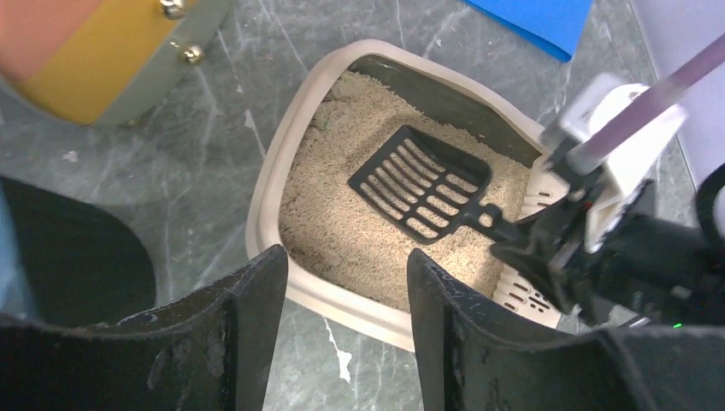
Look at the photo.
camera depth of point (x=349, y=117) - 407 mm.
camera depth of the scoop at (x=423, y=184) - 374 mm.
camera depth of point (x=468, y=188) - 363 mm.
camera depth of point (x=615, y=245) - 204 mm.
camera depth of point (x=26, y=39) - 196 mm.
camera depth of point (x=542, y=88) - 513 mm.
